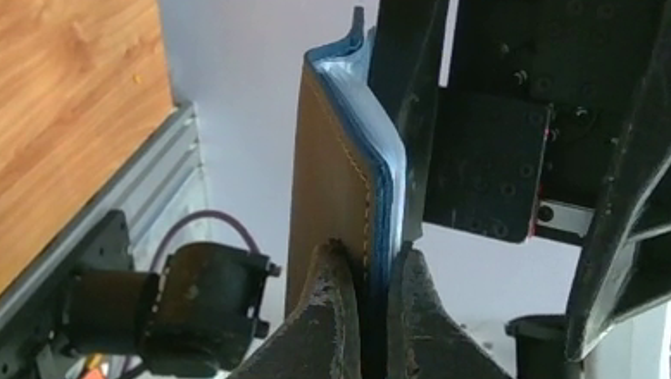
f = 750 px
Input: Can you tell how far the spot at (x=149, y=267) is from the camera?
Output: That's 71.0 cm.
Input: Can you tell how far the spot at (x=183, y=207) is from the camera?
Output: That's 79.9 cm.
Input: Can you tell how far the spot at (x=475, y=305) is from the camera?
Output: That's 88.0 cm.
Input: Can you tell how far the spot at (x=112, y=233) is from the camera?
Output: That's 62.3 cm.
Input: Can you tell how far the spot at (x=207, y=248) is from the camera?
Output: That's 53.9 cm.
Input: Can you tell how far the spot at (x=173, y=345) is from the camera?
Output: That's 51.0 cm.
